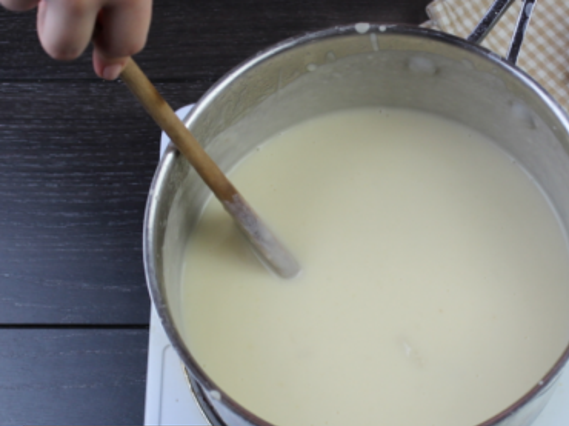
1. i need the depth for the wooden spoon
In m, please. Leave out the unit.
0.548
